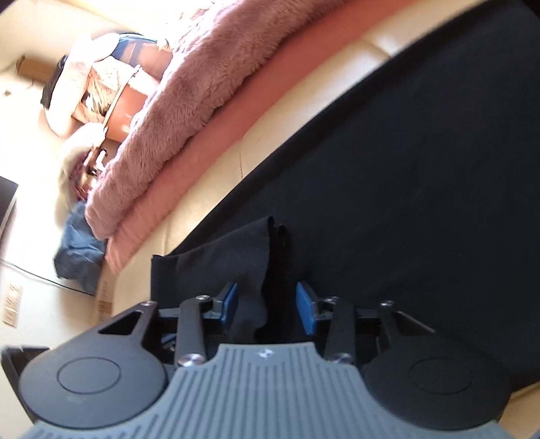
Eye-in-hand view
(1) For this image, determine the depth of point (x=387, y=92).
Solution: 12.2 cm
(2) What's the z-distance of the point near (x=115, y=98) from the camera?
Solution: 134.5 cm
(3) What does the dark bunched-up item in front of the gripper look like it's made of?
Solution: Soft woven fabric
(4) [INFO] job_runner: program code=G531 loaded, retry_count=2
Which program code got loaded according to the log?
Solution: The log shows program code G531 was loaded.
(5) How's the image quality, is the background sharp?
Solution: No, the background is soft and the upper left is brightly lit.
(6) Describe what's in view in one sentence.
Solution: A folded or bunched dark cloth lies on a larger dark fabric surface, with pinkish and cream upholstery behind it and gripper parts along the bottom edge.
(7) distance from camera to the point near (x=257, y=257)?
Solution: 15.2 cm
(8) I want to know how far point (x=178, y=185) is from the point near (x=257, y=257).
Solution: 28.2 cm
